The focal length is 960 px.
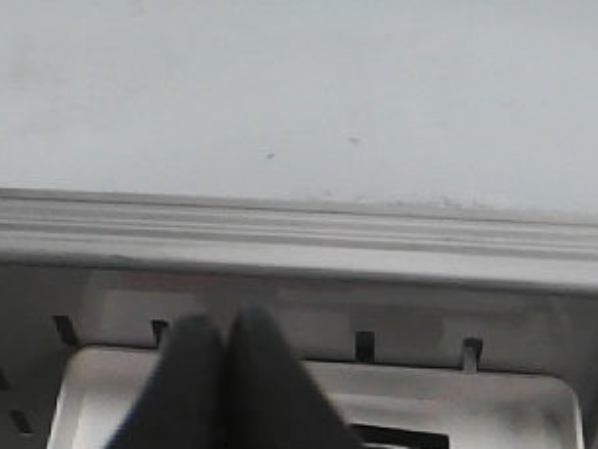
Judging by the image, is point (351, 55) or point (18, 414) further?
point (18, 414)

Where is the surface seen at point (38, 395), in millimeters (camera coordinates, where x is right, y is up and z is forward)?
(-117, -76, 436)

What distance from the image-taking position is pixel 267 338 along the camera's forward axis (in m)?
0.106

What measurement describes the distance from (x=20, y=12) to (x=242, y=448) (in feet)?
0.628

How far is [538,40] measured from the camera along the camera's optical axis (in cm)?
24.7

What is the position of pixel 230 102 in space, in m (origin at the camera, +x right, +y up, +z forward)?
(-0.018, 0.032, 0.254)

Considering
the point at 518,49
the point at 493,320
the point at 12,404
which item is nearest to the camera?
the point at 518,49

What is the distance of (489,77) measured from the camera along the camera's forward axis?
249 mm

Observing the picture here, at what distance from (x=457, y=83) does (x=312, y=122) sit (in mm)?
39

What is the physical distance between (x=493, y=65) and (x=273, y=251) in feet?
0.245

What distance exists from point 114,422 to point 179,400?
317mm

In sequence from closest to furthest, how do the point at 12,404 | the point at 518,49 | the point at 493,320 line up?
the point at 518,49, the point at 493,320, the point at 12,404

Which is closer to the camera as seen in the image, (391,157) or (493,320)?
(391,157)

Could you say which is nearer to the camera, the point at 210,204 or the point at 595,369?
the point at 210,204

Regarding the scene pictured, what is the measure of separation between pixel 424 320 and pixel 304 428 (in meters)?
0.286

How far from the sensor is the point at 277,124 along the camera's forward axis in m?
0.253

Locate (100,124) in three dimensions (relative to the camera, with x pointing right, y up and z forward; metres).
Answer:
(-0.054, 0.027, 0.256)

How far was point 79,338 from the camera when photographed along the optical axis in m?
0.395

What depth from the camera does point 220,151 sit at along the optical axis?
0.254m

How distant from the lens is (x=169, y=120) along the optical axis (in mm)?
255

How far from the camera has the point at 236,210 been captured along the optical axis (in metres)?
0.254

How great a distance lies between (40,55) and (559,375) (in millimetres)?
240

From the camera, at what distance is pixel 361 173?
253mm
